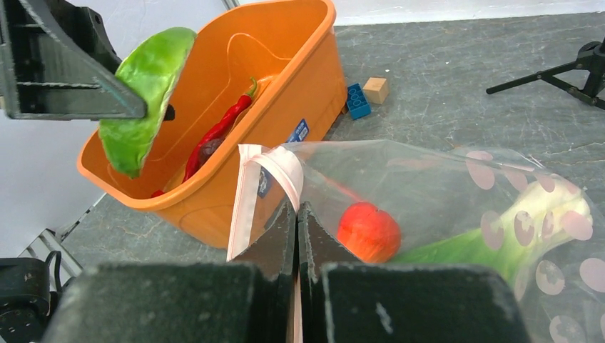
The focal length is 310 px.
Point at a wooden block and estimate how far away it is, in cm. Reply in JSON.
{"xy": [377, 85], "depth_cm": 49.2}
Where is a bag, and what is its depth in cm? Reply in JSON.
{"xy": [509, 229], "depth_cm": 31.4}
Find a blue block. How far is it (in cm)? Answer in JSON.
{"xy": [358, 105], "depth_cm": 49.3}
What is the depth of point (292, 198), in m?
0.133
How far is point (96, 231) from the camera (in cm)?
58.7
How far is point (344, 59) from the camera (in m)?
0.619
